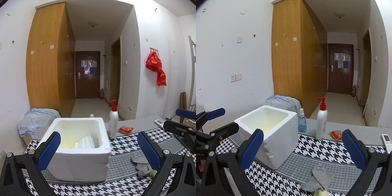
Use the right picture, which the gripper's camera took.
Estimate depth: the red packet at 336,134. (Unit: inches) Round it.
15 in
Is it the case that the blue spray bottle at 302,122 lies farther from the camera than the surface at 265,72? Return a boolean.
false
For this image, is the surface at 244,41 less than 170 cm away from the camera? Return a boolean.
true
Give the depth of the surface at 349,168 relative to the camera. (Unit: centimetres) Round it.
22 cm
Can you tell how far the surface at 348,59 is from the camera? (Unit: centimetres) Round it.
299 cm
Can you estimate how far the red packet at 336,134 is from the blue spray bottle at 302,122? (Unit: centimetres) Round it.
18 cm
